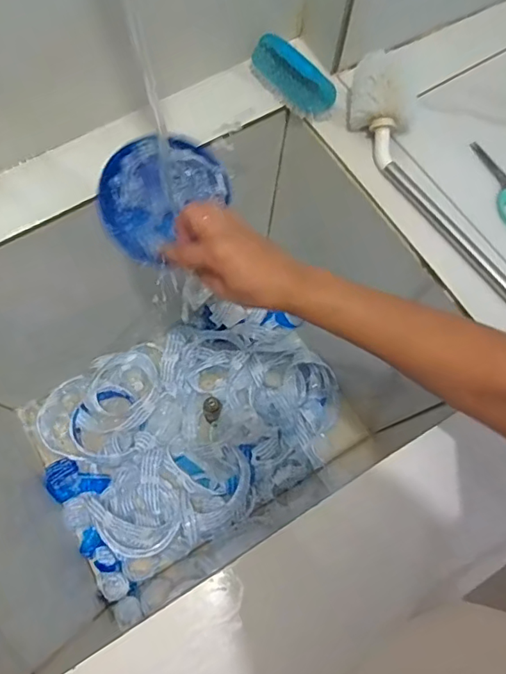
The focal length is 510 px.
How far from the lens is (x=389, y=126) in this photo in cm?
58.3

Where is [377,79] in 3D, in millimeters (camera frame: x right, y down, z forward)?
(132, -275, 558)

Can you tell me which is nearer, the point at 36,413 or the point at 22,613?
the point at 22,613

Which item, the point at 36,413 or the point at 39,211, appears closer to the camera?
the point at 39,211

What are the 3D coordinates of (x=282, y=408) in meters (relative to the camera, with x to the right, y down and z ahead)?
(0.050, 0.127, 0.891)

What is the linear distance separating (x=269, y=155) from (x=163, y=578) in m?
0.685

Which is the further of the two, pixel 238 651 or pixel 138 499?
pixel 138 499

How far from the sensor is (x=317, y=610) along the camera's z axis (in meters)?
0.454

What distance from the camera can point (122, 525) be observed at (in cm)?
73.9

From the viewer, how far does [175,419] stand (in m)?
0.877

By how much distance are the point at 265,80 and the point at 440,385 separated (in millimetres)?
435

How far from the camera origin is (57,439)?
87.3 centimetres

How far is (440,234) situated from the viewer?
563 mm

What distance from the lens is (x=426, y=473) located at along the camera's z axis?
0.489 m

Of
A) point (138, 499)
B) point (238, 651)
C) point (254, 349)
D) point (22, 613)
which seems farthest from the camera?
point (254, 349)

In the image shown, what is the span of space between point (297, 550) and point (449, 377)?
0.219m

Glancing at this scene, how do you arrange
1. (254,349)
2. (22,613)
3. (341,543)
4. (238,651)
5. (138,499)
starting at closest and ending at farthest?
(238,651), (341,543), (22,613), (138,499), (254,349)

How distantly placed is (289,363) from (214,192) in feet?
1.641

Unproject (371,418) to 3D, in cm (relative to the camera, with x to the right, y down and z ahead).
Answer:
(20.4, 14.4, 89.3)

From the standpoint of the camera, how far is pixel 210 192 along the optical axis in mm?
468

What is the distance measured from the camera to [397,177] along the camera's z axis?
0.583 m

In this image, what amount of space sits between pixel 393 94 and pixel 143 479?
66.0 cm

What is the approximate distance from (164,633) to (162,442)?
17.49 inches
